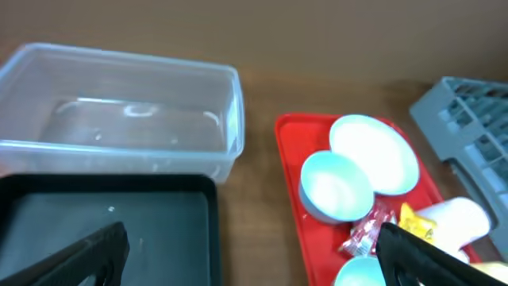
the black tub at (103,214) horizontal side vs hand: Left
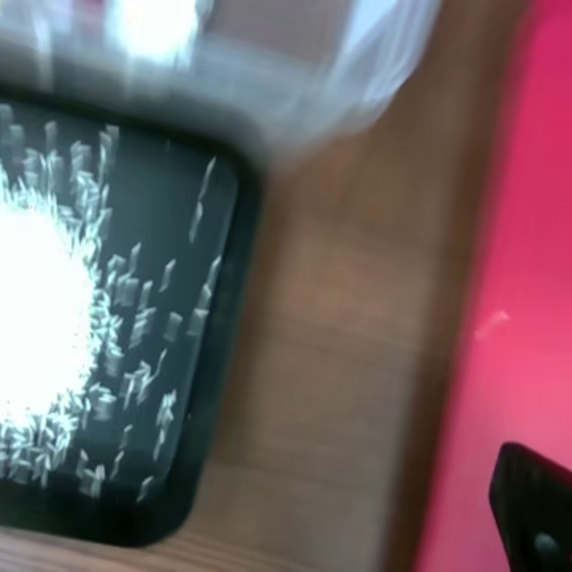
the black tub at (224,320) horizontal side vs hand: Left
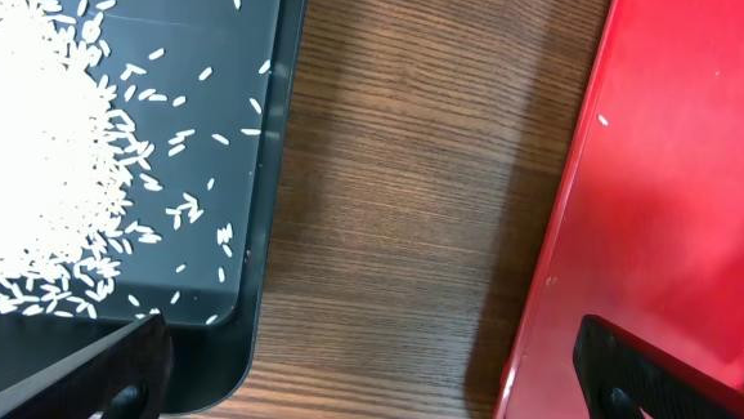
the rice at (43,148) horizontal side vs hand: Left
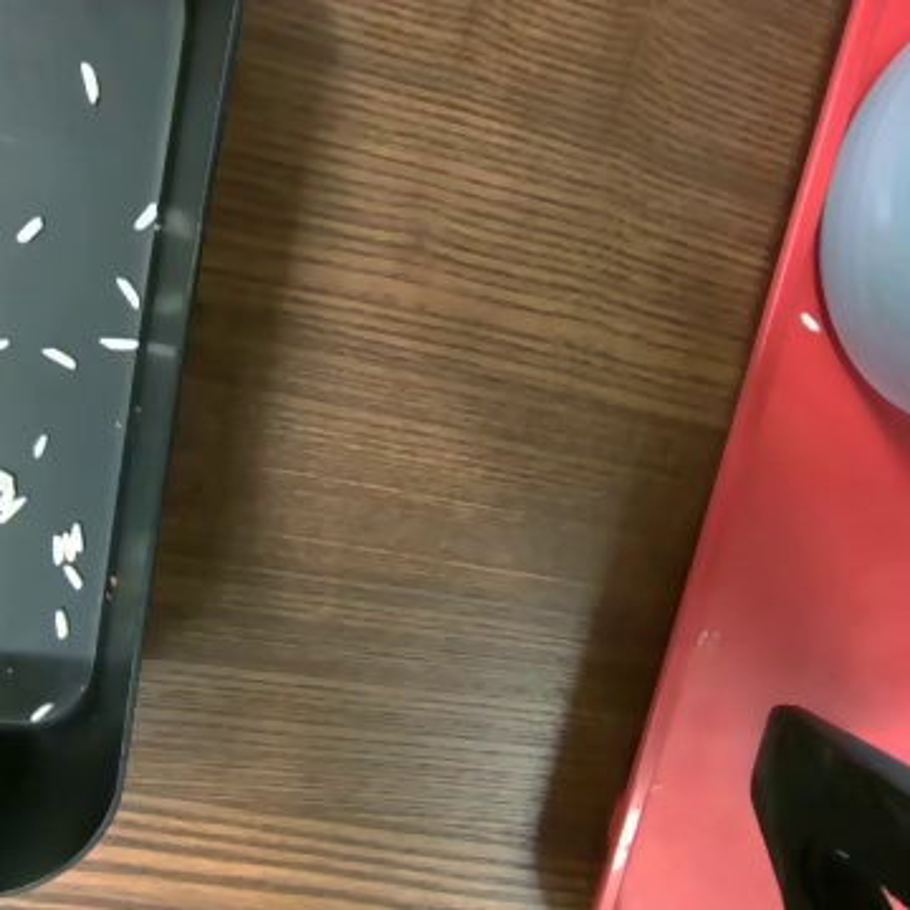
the black bin at (147,509) horizontal side vs hand: Left
